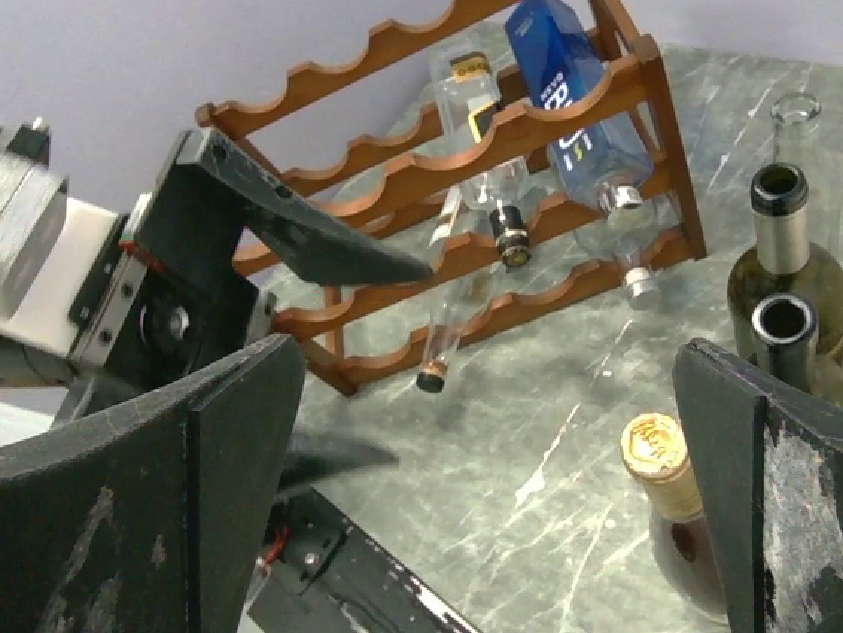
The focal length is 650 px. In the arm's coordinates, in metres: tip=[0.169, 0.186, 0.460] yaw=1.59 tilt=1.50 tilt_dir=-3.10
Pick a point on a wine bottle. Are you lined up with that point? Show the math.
Wine bottle: pixel (656, 455)
Where the gripper would land if lowered straight down: (712, 621)
Gap right in the image ≈ 0.018 m (measured in the arm's xy plane; from this camera angle, the point appears left of the landing spot)
Gap up in the image ≈ 0.018 m
Image right, in the arm's axes = (cos(yaw), sin(yaw)) = (cos(1.59), sin(1.59)) = (-0.019, 1.000)
Image up, in the arm's axes = (-sin(yaw), cos(yaw)) = (-1.000, -0.019)
Move = gap right × image right + gap up × image up = 0.018 × (-0.019, 1.000) + 0.018 × (-1.000, -0.019) = (-0.018, 0.018) m
Goal = tip + move = (0.169, 0.186) + (-0.018, 0.018) = (0.151, 0.204) m
Length of the move = √((-0.018)² + 0.018²) = 0.025 m
Lined up (within 0.02 m)? 0.025 ≥ 0.02, so no
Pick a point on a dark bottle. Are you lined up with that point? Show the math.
Dark bottle: pixel (787, 264)
Where the gripper would land if lowered straight down: (712, 621)
Gap right in the image ≈ 0.096 m
Gap up in the image ≈ 0.154 m
Image right, in the arm's axes = (cos(yaw), sin(yaw)) = (cos(1.59), sin(1.59)) = (-0.019, 1.000)
Image up, in the arm's axes = (-sin(yaw), cos(yaw)) = (-1.000, -0.019)
Move = gap right × image right + gap up × image up = 0.096 × (-0.019, 1.000) + 0.154 × (-1.000, -0.019) = (-0.156, 0.093) m
Goal = tip + move = (0.169, 0.186) + (-0.156, 0.093) = (0.013, 0.279) m
Length of the move = √((-0.156)² + 0.093²) = 0.182 m
Lined up (within 0.02 m)? 0.182 ≥ 0.02, so no
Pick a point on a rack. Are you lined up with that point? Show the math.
Rack: pixel (401, 204)
Where the gripper would land if lowered straight down: (712, 621)
Gap right in the image ≈ -0.174 m
Gap up in the image ≈ 0.284 m
Image right, in the arm's axes = (cos(yaw), sin(yaw)) = (cos(1.59), sin(1.59)) = (-0.019, 1.000)
Image up, in the arm's axes = (-sin(yaw), cos(yaw)) = (-1.000, -0.019)
Move = gap right × image right + gap up × image up = -0.174 × (-0.019, 1.000) + 0.284 × (-1.000, -0.019) = (-0.281, -0.179) m
Goal = tip + move = (0.169, 0.186) + (-0.281, -0.179) = (-0.112, 0.007) m
Length of the move = √((-0.281)² + (-0.179)²) = 0.333 m
Lined up (within 0.02 m)? 0.333 ≥ 0.02, so no
